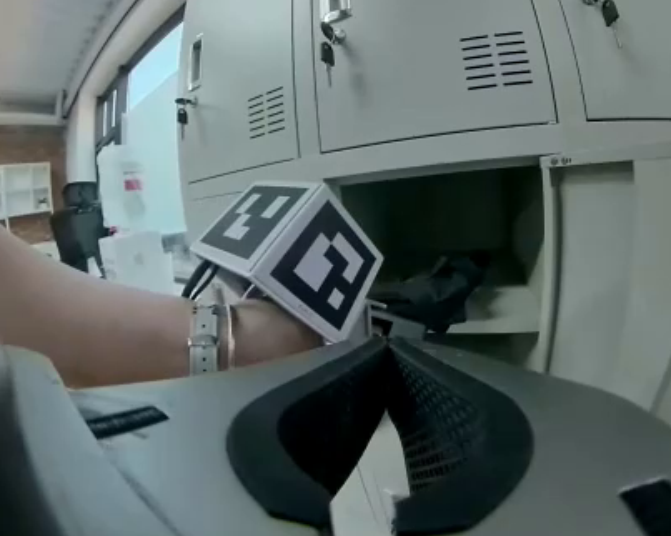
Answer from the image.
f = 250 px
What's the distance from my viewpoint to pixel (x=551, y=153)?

~161 millimeters

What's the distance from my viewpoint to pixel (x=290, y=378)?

~86 millimeters

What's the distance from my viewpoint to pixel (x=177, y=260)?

~1908 millimeters

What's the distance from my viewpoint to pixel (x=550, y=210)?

~177 millimeters

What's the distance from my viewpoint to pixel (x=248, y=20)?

~266 millimeters

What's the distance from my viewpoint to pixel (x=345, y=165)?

~267 millimeters

